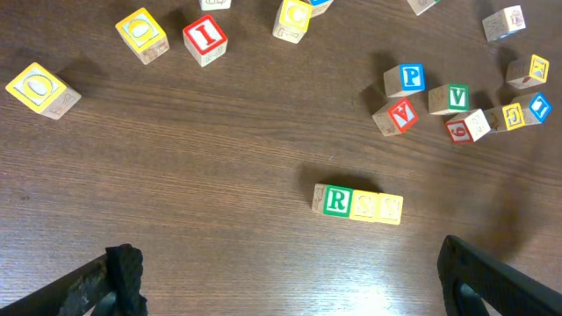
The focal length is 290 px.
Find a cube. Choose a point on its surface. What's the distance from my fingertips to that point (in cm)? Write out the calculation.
Where the fingertips would meet: at (277, 259), depth ≈ 9.5 cm
Cube: at (38, 88), depth ≈ 22.7 cm
Forward = object depth - fingertip depth = 22.7 - 9.5 = 13.2 cm
Right of the fingertips ≈ -19.4 cm
Down from the fingertips ≈ -9.1 cm
Distance = √(forward² + right² + down²) = √(13.2² + (-19.4)² + (-9.1)²) = 25.2 cm
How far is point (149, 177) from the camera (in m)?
0.274
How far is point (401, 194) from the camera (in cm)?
34.4
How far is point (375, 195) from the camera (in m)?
0.298
